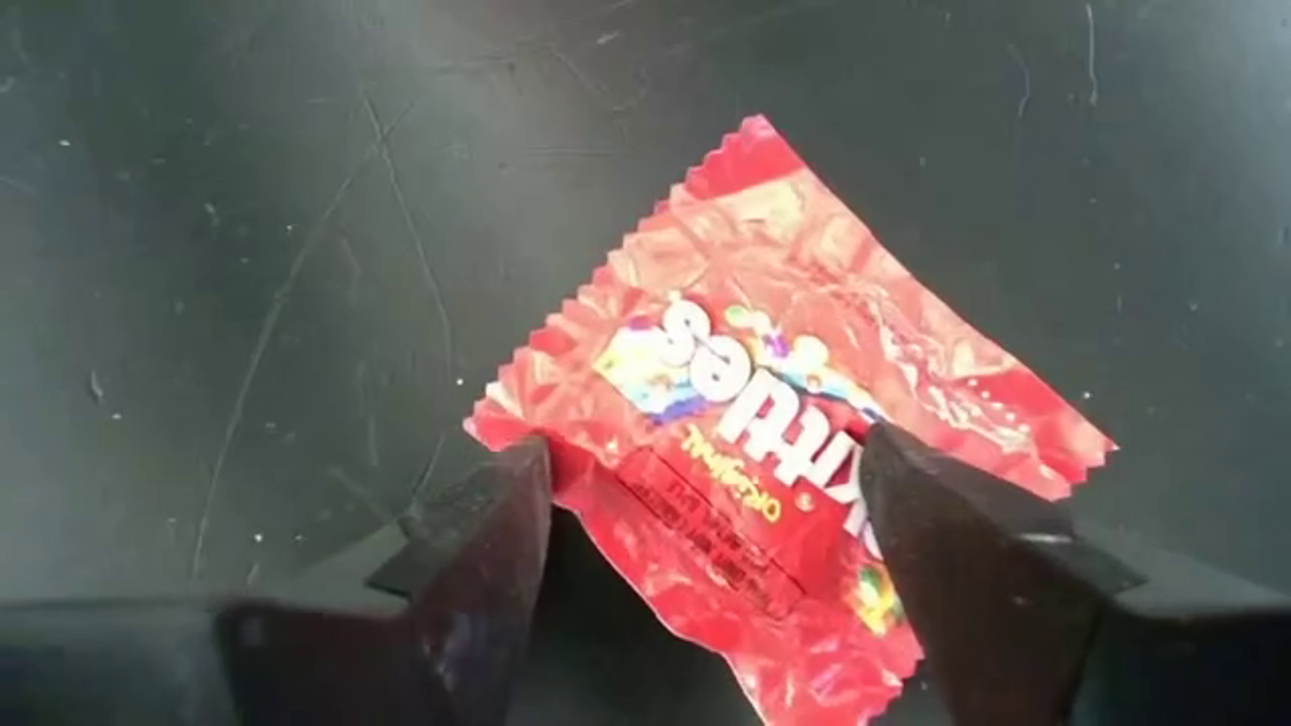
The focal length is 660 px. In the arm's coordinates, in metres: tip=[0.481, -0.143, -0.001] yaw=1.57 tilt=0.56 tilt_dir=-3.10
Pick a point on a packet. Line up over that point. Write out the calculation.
Packet: pixel (777, 444)
Going straight down, the gripper lands at: (707, 469)
Error right in the image ≈ 0.011 m
Error up in the image ≈ 0.004 m
Image right, in the arm's axes = (cos(yaw), sin(yaw)) = (cos(1.57), sin(1.57)) = (0.001, 1.000)
Image up, in the arm's axes = (-sin(yaw), cos(yaw)) = (-1.000, 0.001)
Move = error right × image right + error up × image up = 0.011 × (0.001, 1.000) + 0.004 × (-1.000, 0.001) = (-0.004, 0.011) m
Target = tip + move = (0.481, -0.143) + (-0.004, 0.011) = (0.477, -0.132) m
Length of the move = √((-0.004)² + 0.011²) = 0.012 m
Already lined up (within 0.02 m)? 0.012 < 0.02, so yes
